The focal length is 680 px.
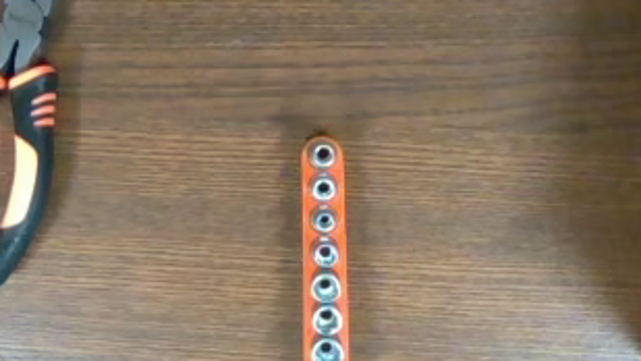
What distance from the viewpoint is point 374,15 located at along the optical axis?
0.271 m

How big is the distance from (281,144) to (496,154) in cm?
8.7

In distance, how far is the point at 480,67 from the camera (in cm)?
27.3

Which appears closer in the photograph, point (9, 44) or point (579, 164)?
point (9, 44)

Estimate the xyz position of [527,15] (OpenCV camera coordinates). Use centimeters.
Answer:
(8.3, -6.6, 27.2)

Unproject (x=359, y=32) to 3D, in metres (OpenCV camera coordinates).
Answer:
(0.016, -0.060, 0.271)

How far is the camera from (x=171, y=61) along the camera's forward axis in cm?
27.0

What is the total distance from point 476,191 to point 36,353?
0.194 meters

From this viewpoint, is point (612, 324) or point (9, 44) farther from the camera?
point (612, 324)

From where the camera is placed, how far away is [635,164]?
277mm

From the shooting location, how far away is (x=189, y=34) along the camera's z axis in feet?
0.885

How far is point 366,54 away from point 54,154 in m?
0.134

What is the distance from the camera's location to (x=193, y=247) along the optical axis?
276 millimetres

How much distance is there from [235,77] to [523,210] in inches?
5.05

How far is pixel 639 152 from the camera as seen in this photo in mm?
277

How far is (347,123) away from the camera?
27.4 centimetres

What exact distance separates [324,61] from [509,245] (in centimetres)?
10.6

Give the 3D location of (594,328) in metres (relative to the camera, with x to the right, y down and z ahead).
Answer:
(0.111, 0.060, 0.282)

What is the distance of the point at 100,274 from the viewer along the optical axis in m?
0.276

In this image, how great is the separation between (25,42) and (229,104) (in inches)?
3.27
